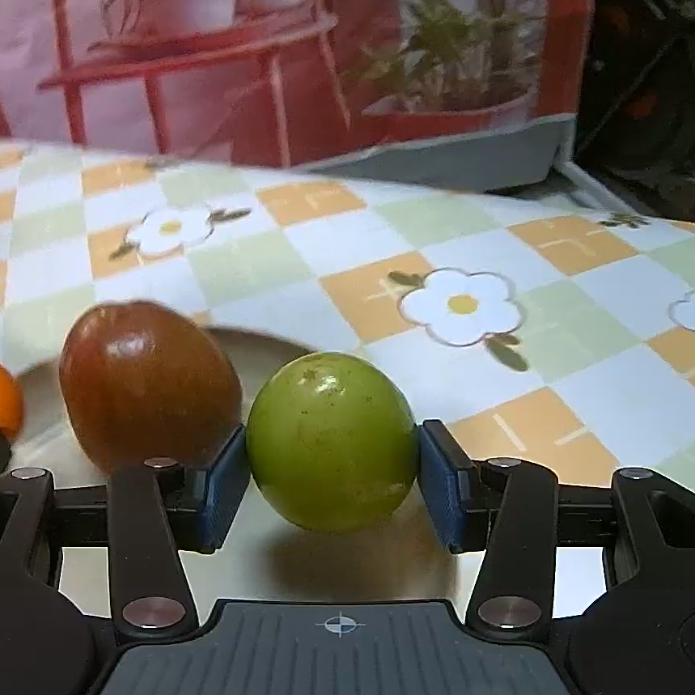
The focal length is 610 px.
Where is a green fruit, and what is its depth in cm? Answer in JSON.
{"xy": [331, 430], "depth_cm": 12.0}
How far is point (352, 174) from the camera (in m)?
1.054
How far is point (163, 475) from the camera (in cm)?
9.8
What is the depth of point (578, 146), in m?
1.222
